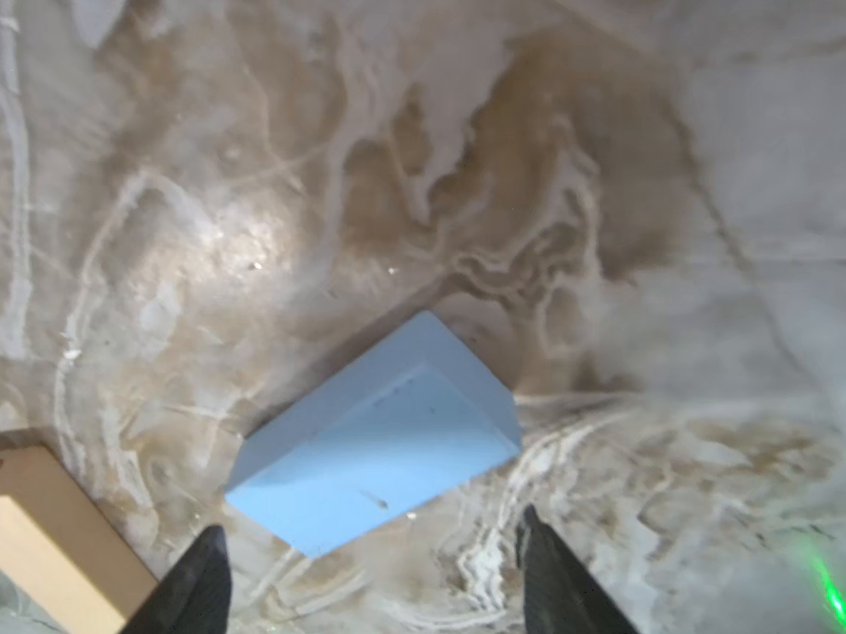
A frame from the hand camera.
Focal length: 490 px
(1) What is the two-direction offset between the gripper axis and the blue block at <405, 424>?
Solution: 0.004 meters to the right; 0.023 meters up
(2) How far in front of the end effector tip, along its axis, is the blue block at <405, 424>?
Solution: about 0.007 meters
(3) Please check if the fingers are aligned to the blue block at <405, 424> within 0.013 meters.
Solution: no
